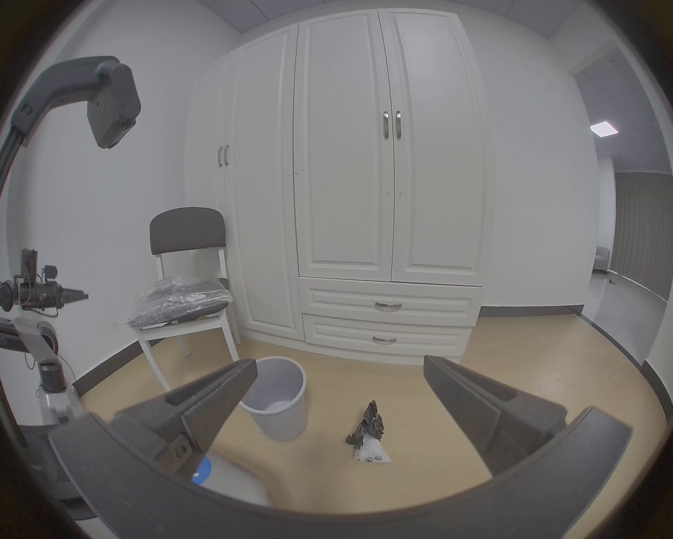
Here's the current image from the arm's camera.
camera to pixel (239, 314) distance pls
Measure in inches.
39.1 in
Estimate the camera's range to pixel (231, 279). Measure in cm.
93.0 cm
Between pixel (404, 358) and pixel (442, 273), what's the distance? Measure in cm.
44.9 cm
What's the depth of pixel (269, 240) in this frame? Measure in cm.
79.9 cm
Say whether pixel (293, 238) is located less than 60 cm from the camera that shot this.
nope
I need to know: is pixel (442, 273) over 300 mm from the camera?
yep
